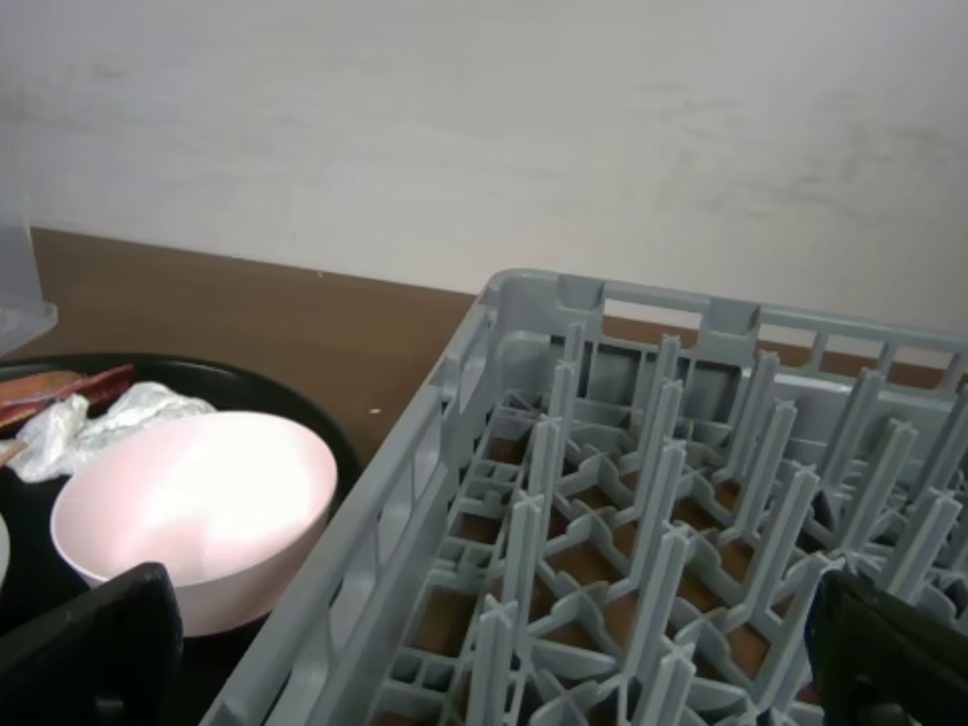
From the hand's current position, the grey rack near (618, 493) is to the right.
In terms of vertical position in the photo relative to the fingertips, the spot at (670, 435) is further up.
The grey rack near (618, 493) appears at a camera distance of 14.5 inches.
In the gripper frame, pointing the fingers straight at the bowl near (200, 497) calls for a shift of 5.9 inches to the left and 5.3 inches down.
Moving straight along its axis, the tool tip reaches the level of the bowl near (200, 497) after 8.2 inches.
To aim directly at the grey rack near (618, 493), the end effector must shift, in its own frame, down.
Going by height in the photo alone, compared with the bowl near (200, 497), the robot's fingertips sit lower.
